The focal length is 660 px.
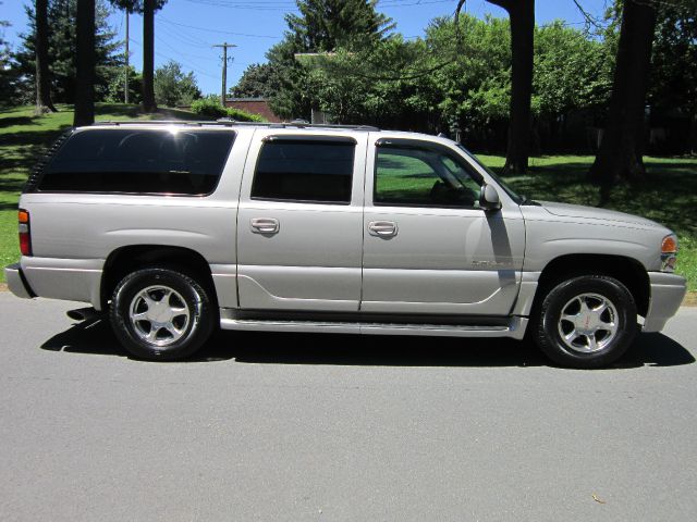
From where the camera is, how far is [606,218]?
5469mm

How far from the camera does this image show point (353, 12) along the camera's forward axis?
52.1 meters

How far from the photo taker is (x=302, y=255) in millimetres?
5328

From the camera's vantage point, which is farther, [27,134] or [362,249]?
[27,134]

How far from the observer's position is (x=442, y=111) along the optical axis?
34781mm

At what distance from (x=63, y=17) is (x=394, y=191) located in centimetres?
5127

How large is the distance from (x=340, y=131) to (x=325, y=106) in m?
35.1

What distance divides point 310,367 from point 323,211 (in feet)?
4.31

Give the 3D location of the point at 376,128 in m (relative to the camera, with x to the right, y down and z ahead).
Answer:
(0.24, -1.13, 5.65)

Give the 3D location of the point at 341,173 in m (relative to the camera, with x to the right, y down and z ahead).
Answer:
(-0.06, -0.72, 5.43)

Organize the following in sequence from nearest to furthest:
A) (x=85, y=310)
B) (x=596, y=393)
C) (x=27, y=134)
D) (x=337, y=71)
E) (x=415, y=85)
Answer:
(x=596, y=393) → (x=85, y=310) → (x=337, y=71) → (x=27, y=134) → (x=415, y=85)

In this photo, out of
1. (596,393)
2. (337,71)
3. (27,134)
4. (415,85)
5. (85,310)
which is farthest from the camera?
(415,85)

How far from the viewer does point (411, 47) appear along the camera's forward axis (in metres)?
17.5

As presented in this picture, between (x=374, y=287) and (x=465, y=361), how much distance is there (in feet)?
3.76

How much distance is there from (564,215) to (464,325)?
1.21 metres

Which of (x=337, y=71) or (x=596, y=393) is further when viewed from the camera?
(x=337, y=71)

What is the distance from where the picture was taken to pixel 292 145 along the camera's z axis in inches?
218

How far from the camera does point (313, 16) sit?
57.6 meters

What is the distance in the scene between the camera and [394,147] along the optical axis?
554 cm

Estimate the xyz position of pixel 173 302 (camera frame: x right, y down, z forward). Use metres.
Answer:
(-1.47, 0.35, 5.59)

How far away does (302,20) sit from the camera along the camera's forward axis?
58406 mm

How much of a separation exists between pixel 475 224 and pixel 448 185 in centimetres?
45

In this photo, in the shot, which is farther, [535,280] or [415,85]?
[415,85]
